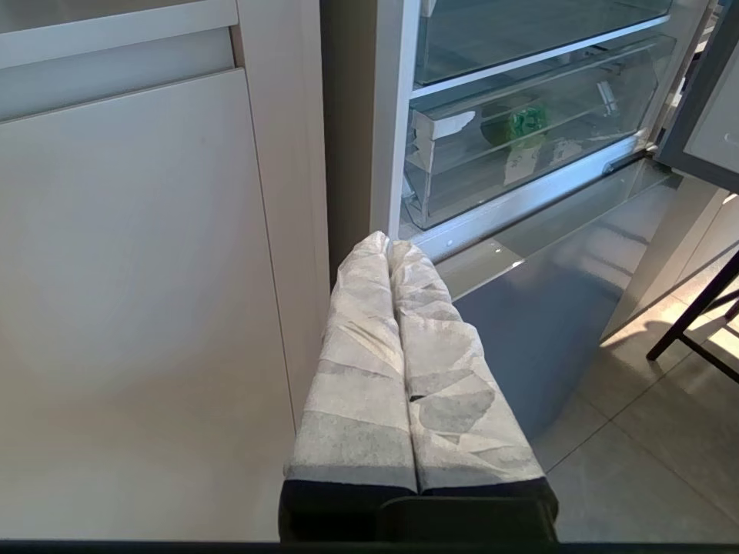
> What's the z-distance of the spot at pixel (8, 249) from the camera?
about 13.7 in
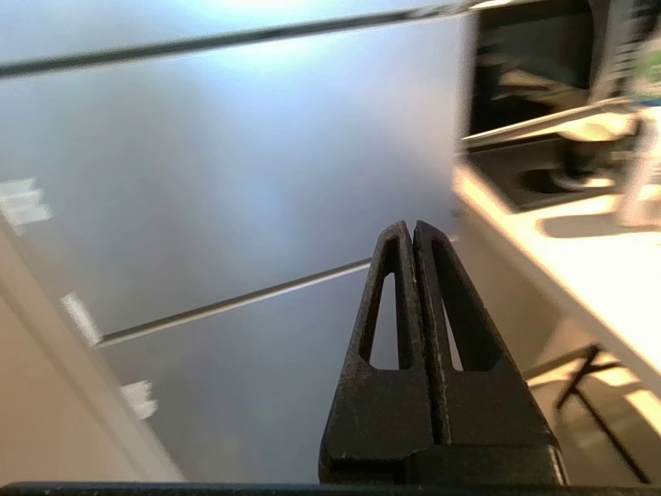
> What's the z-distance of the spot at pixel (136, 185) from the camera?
about 23.3 in
